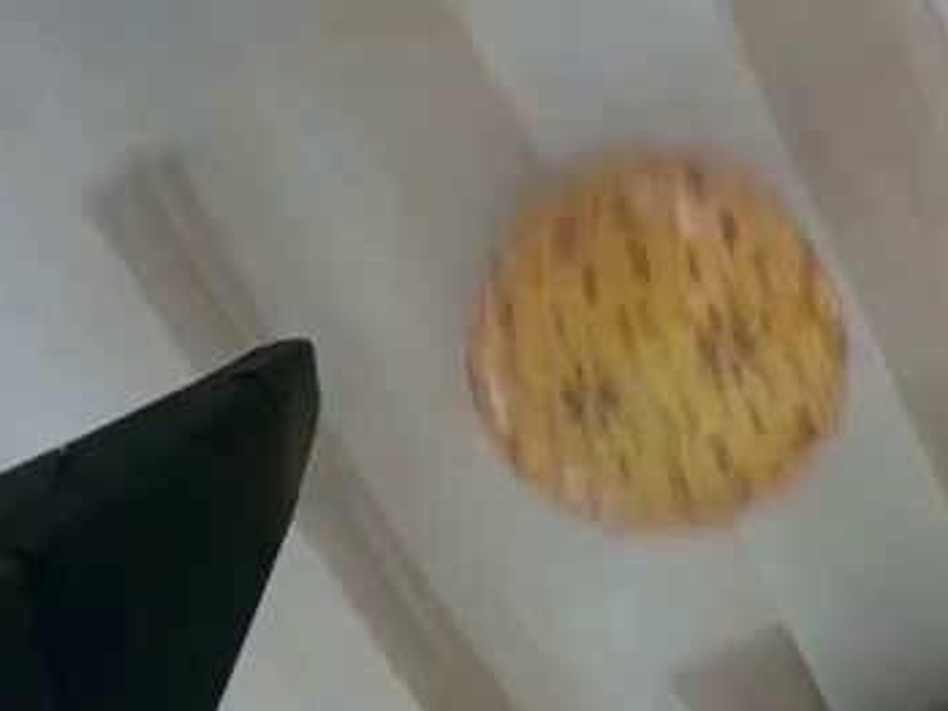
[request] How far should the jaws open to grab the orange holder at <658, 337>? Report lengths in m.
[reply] 0.063 meters
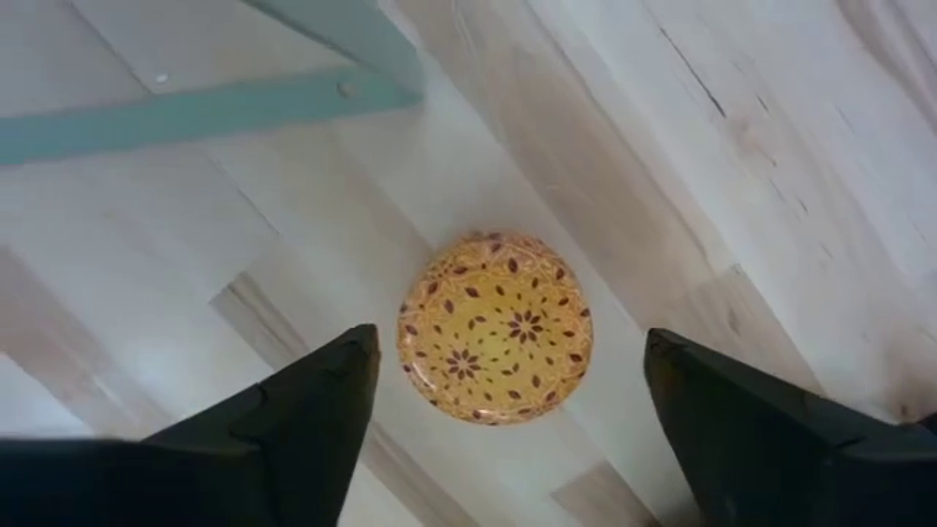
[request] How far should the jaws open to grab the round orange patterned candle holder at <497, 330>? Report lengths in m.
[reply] 0.062 meters
